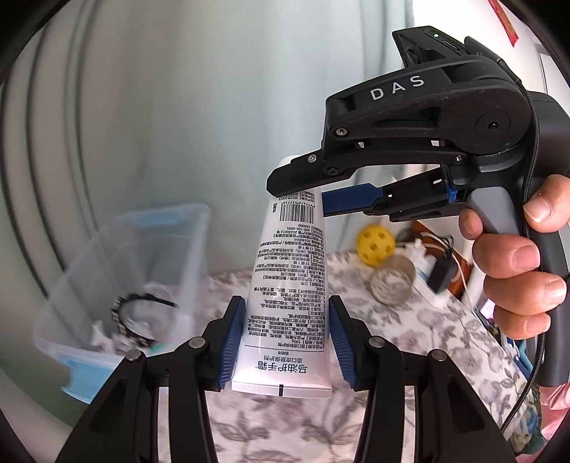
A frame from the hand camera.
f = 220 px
> Find the distance between the spot at <137, 283> and the camera. Give it in centimeters.
37.7cm
> How far is the spot at <361, 242> away from the spot at <113, 220>, in centimeters?
49.8cm
> Between the spot at <266, 125> and the white hand-cream tube at <289, 285>, what's the distance, in centimeters? (Use "N/A" if it's out of view.)
27.3cm
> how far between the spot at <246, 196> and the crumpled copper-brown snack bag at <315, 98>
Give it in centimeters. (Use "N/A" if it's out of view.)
N/A
> Estimate depth: the round tin. Give it in centimeters. (Use "N/A" if it's out of view.)
34.3cm
> quick q: the yellow holed ball under 20cm from the cam? True or false? (Use "N/A" if it's out of view.)
false
